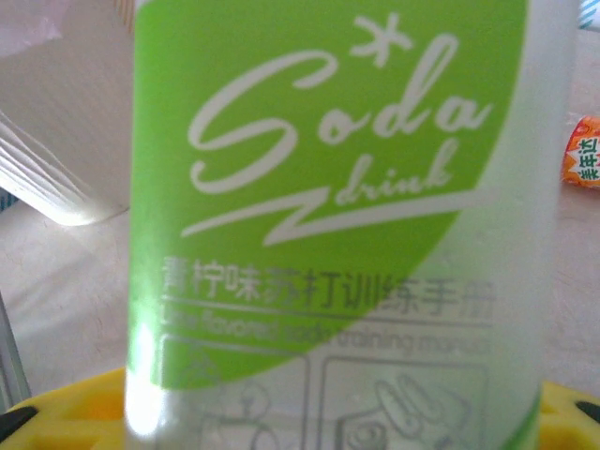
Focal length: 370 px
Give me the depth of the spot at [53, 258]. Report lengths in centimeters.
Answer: 44.9
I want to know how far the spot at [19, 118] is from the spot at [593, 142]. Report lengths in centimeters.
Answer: 48.9
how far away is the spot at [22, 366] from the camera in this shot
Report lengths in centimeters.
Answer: 36.8
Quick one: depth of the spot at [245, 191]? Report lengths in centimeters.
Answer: 5.6
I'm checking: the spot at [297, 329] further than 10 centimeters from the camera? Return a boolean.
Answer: false
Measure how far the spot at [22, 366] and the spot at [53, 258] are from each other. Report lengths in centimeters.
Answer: 13.2
